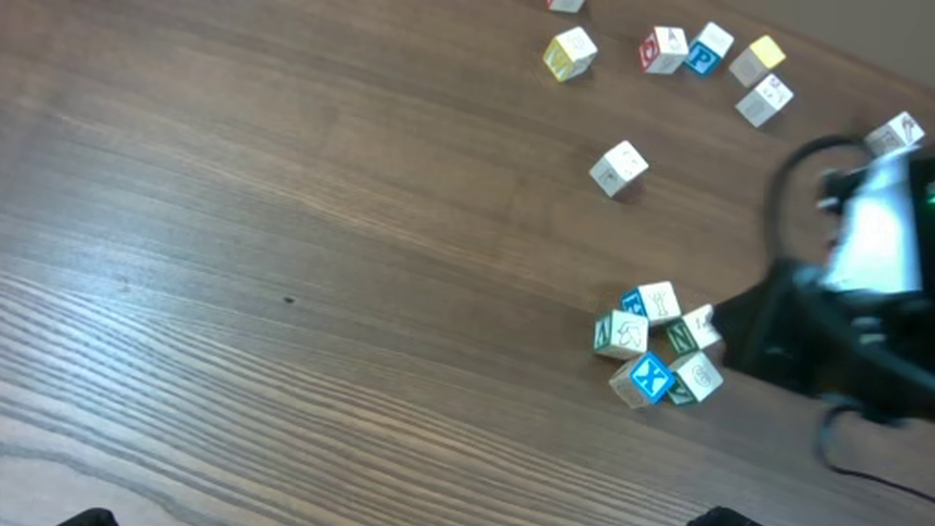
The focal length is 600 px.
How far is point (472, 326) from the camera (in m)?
0.465
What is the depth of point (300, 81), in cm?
49.7
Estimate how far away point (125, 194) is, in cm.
44.3
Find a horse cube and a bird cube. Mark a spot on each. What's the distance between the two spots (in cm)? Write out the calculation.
Horse cube: pixel (641, 382), depth ≈ 44.5 cm
Bird cube: pixel (572, 52), depth ≈ 52.2 cm
Gap across the image ≈ 28.7 cm
Depth gap = 52.2 - 44.5 = 7.7 cm
Total distance = √(gap across the image² + depth gap²) = √(28.7² + 7.7²) = 29.7 cm
